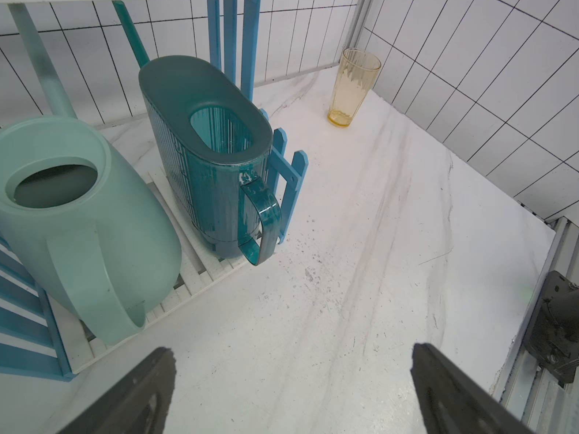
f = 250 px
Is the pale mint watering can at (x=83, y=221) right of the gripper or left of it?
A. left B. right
A
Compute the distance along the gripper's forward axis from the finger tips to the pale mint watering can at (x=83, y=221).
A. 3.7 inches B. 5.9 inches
A
